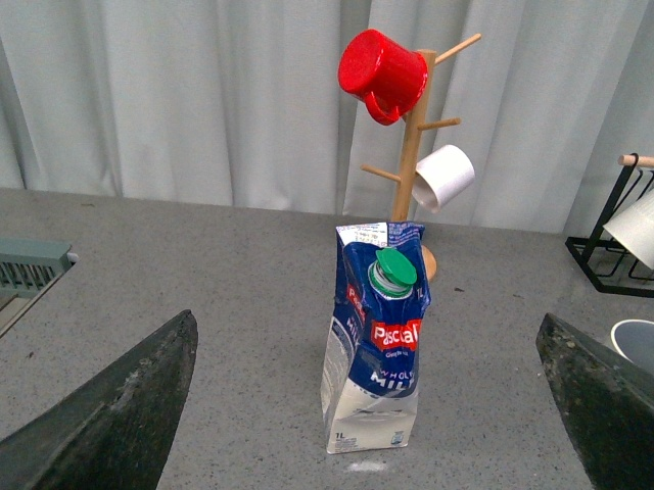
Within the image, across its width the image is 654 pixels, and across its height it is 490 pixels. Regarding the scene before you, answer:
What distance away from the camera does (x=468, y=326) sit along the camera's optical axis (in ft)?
1.674

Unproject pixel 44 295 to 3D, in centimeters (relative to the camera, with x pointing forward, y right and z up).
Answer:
(51.5, -35.9, -5.6)

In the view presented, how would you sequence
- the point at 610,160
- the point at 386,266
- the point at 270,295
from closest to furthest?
the point at 386,266, the point at 270,295, the point at 610,160

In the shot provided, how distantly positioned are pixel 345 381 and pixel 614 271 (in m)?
0.535

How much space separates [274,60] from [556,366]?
608 millimetres

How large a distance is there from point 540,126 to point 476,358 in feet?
1.262

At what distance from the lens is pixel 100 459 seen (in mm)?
64

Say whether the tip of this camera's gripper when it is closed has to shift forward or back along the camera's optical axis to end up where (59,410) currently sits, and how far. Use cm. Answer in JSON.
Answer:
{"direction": "back", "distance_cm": 3.6}

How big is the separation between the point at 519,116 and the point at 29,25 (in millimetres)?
743

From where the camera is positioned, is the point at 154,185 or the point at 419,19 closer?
the point at 419,19

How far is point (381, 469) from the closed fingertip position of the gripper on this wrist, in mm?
308

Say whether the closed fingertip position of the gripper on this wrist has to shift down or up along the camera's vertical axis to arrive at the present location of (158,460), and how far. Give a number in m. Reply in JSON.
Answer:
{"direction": "down", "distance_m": 0.024}

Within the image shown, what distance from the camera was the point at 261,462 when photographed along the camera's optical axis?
1.159 feet

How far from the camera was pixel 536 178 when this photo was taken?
2.193 ft

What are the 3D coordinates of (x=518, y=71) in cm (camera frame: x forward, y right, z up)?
(58.7, 27.9, 26.1)

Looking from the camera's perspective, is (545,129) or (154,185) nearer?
(545,129)

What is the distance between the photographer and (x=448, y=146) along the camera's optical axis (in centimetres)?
54.0

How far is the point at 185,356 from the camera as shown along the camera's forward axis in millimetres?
92

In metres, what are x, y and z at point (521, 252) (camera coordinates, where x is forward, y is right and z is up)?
(0.663, 0.318, -0.002)

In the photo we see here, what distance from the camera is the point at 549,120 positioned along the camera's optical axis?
0.616 metres

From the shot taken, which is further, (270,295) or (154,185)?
(154,185)

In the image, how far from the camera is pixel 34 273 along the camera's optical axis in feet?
1.941

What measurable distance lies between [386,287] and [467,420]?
8.59 inches

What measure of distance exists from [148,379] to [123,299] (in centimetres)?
49.5

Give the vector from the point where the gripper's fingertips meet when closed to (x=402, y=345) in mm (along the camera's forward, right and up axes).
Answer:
(171, 40, -44)

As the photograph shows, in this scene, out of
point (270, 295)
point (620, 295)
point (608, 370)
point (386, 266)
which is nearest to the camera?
point (608, 370)

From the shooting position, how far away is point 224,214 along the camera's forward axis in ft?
2.329
